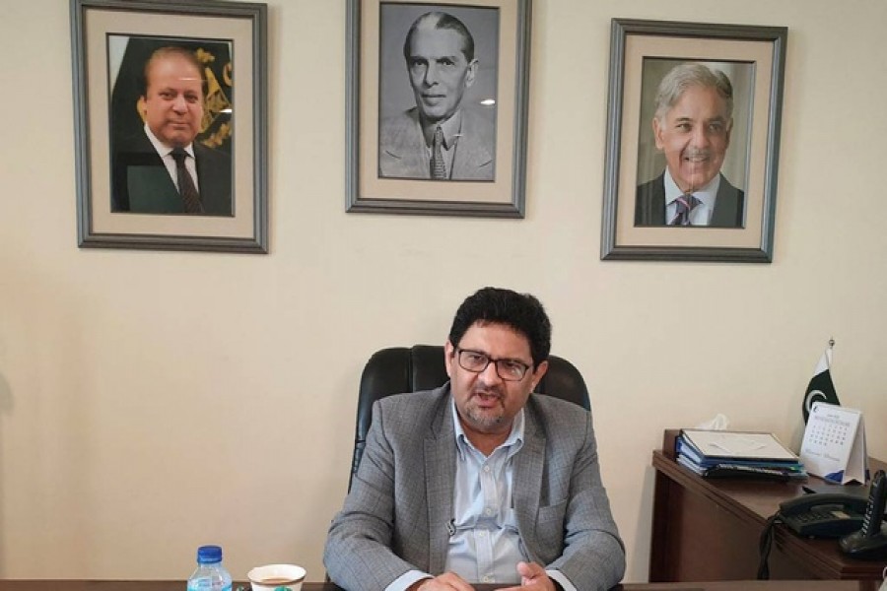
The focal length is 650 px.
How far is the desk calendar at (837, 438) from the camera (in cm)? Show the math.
Edge pixels: (834, 404), (834, 482)
Physical size ≈ 22.8 cm
Apparent size = 482 − 404 = 78 px
Distance from the camera = focal length × physical size ÷ apparent size = 650 × 22.8 ÷ 78 = 190.0 cm
